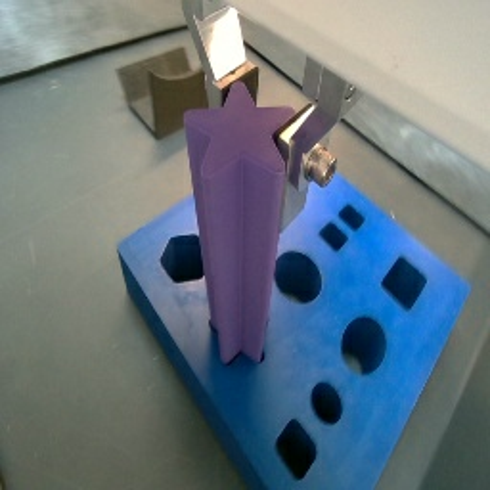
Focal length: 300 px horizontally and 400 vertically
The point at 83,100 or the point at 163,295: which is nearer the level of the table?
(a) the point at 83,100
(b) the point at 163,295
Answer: a
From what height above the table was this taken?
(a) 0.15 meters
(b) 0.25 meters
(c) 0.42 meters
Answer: b
